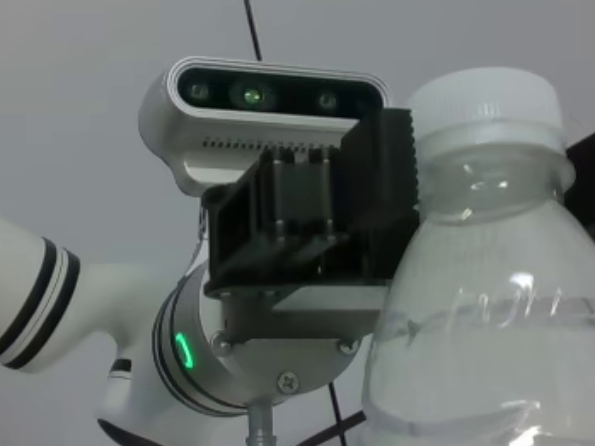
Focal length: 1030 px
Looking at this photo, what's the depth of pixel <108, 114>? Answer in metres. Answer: 0.728
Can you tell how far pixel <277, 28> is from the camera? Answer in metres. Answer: 0.739
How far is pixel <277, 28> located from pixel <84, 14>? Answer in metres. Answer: 0.136
